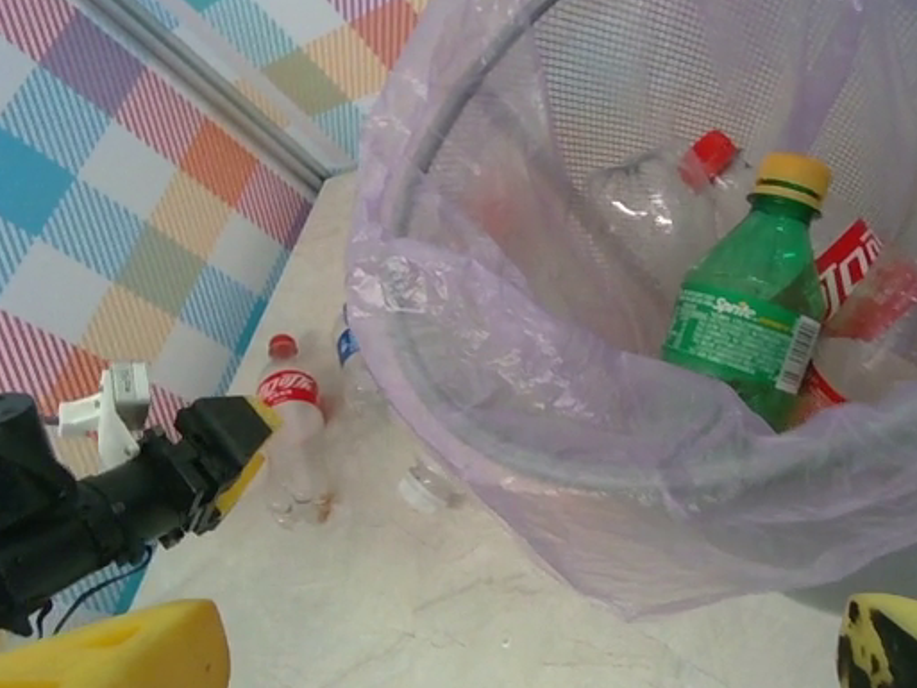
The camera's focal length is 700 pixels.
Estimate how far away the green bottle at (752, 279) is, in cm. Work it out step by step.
Real size ≈ 5.4 cm
Opposite edges: (701, 261), (824, 304)
Size in pixels = √((824 − 701)² + (304 − 261)²) = 130 px
Distance = focal length × real size / size in pixels = 700 × 5.4 / 130 = 29.1 cm
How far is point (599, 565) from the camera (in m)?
0.19
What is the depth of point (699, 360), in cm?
29.0
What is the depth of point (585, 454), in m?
0.18
